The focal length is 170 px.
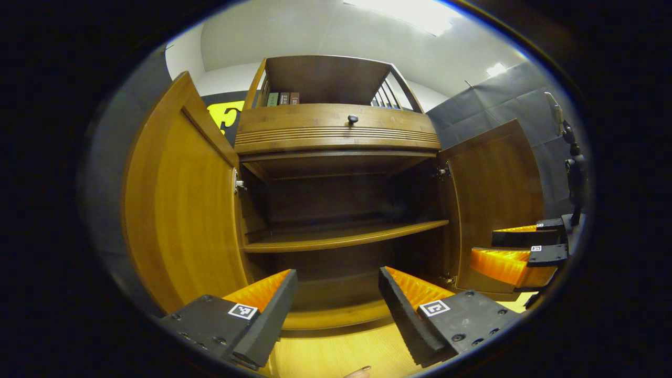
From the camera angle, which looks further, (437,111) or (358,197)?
(437,111)

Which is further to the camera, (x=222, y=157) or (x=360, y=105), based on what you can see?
(x=360, y=105)

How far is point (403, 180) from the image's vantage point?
635 millimetres

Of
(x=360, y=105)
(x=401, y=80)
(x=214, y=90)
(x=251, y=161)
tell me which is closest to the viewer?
(x=251, y=161)

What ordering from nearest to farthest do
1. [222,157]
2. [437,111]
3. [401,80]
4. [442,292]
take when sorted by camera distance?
[442,292]
[222,157]
[401,80]
[437,111]

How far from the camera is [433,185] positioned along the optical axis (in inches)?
18.19

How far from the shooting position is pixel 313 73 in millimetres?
596

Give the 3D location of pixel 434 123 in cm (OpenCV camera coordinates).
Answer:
(85.4, -64.8, 112.7)

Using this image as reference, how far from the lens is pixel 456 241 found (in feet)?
1.196

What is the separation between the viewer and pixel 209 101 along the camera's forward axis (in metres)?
0.714

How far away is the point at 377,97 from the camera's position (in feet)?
2.729

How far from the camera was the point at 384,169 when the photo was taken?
0.595 m

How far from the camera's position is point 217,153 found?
204 mm

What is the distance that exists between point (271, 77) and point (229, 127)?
1.250 feet

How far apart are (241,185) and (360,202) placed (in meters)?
0.504

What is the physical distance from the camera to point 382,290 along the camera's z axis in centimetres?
12.0

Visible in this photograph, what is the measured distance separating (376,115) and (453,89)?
283.3 cm

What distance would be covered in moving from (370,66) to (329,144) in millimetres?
607

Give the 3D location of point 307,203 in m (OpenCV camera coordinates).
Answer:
(-0.107, 0.060, 0.682)

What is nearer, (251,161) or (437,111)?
(251,161)

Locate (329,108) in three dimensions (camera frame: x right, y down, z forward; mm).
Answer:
(-11, -240, 382)

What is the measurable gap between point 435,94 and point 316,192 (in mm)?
2675

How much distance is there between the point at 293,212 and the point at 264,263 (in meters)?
0.287
